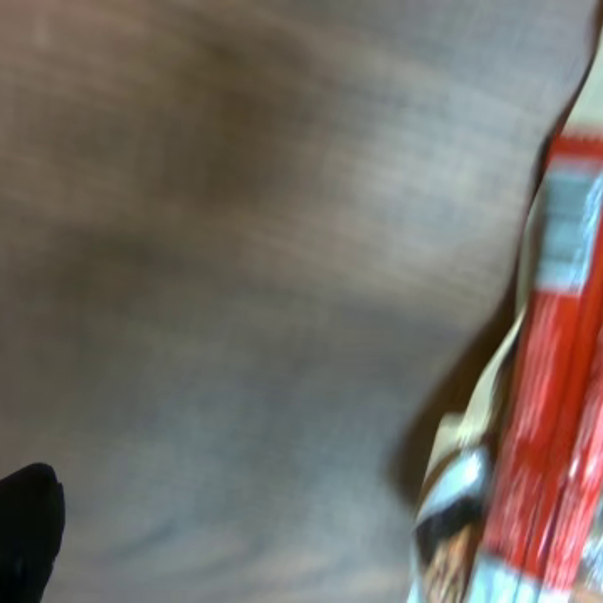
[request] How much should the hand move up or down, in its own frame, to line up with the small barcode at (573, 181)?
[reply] Up 0.037 m.
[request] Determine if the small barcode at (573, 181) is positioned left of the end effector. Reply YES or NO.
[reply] NO.
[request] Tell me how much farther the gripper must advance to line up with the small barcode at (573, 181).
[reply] 0.075 m.
